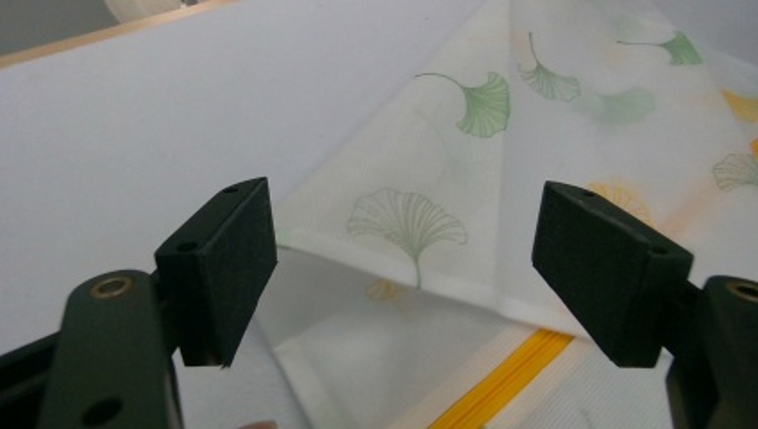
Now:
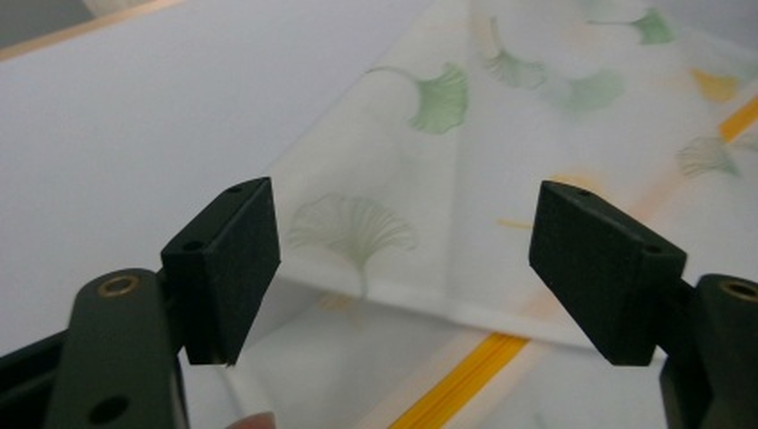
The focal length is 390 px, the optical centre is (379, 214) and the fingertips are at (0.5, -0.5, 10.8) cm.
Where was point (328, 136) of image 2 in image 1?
[380, 134]
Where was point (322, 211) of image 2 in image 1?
[379, 203]
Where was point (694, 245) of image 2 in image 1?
[734, 257]
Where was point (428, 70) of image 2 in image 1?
[471, 78]
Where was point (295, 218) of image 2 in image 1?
[355, 208]
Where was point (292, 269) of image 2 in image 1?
[352, 256]
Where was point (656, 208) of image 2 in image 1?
[693, 218]
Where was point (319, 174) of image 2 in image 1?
[374, 168]
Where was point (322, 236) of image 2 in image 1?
[380, 227]
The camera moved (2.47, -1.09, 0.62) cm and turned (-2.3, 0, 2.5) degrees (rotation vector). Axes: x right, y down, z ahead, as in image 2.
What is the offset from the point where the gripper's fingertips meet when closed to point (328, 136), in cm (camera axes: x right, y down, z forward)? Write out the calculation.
Same point in image 1: (380, 134)
Lens distortion: small
Without the rotation = (380, 134) rotated by (2.3, 0, -2.5) degrees = (376, 118)
Shift in x = 376 - 328 = 48 px
Pixels from centre = 376 - 379 = -3 px
Depth = (focal length * move right - pixels from centre * move ahead) / shift = (390 * 2.47 - (-3) * 0.62) / 48 = (963.3 - (-1.86)) / 48 = 965.16 / 48 = 20.1 cm
Right of the camera = (x - centre x) * depth / focal length = (328 - 379) * 20.1 / 390 = -2.6 cm
Down from the camera = (y - centre y) * depth / focal length = (136 - 214) * 20.1 / 390 = -4.0 cm
Offset = (right, down, depth) - fingertips = (-2.6, -4.0, 20.1) - (0.5, -0.5, 10.8) = (-3.1, -3.5, 9.3) cm
If I closed now, would that point be between the fingertips? no
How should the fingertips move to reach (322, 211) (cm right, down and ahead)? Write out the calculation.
Same point in image 1: (379, 203)
Lens distortion: small
Without the rotation = (379, 203) rotated by (2.3, 0, -2.5) degrees = (378, 187)
Shift in x = 378 - 322 = 56 px
Pixels from centre = 378 - 379 = -1 px
Depth = (focal length * move right - pixels from centre * move ahead) / shift = (390 * 2.47 - (-1) * 0.62) / 56 = (963.3 - (-0.62)) / 56 = 963.92 / 56 = 17.2 cm
Right of the camera = (x - centre x) * depth / focal length = (322 - 379) * 17.2 / 390 = -2.5 cm
Down from the camera = (y - centre y) * depth / focal length = (211 - 214) * 17.2 / 390 = -0.1 cm
Offset = (right, down, depth) - fingertips = (-2.5, -0.1, 17.2) - (0.5, -0.5, 10.8) = (-3.0, 0.4, 6.4) cm
If I closed now, would that point be between the fingertips? no
